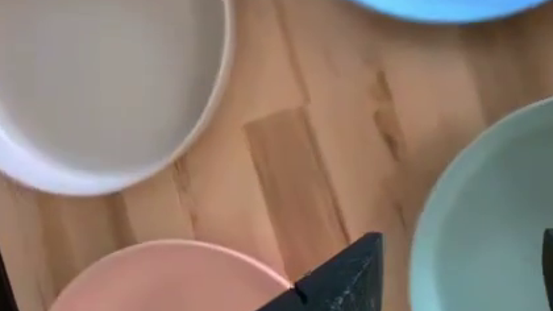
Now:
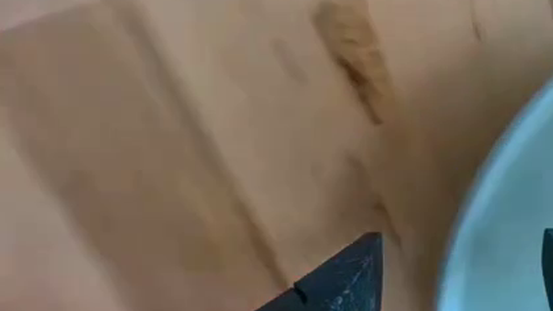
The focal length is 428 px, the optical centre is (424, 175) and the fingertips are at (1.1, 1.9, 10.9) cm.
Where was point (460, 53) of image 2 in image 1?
[438, 131]
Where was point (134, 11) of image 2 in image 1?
[305, 115]
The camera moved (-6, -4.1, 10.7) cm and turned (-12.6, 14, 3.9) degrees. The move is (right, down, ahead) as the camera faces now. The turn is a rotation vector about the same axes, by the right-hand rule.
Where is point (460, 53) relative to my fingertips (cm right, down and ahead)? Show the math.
In image 1: (438, 131)
Lens distortion: small
With the camera's turn undone = (438, 131) rotated by (12.6, -14, -3.9) degrees = (323, 32)
Disparity in x = 323 - 460 = -137 px
Pixels from centre = 323 - 424 = -101 px
Depth = (focal length * move right - pixels from centre * move ahead) / disparity = (428 * (-6) - (-101) * 10.7) / (-137) = (-2568 - (-1080.7)) / (-137) = -1487.3 / (-137) = 10.9 cm
Right of the camera = (x - centre x) * depth / focal length = (460 - 424) * 10.9 / 428 = 0.9 cm
Down from the camera = (y - centre y) * depth / focal length = (53 - 175) * 10.9 / 428 = -3.1 cm
Offset = (right, down, depth) - fingertips = (0.9, -3.1, 10.9) - (1.1, 1.9, 10.9) = (-0.2, -5.0, 0.0) cm
Is that point where the fingertips would close? no
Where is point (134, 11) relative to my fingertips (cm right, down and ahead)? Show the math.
In image 1: (305, 115)
Lens distortion: small, but there's too little parallax to triangulate reliably
Estimated depth ~ 9.6 cm
Right of the camera = (x - centre x) * depth / focal length = (134 - 424) * 9.6 / 428 = -6.5 cm
Down from the camera = (y - centre y) * depth / focal length = (11 - 175) * 9.6 / 428 = -3.7 cm
Offset = (right, down, depth) - fingertips = (-6.5, -3.7, 9.6) - (1.1, 1.9, 10.9) = (-7.6, -5.6, -1.3) cm
Is that point where the fingertips would close? no
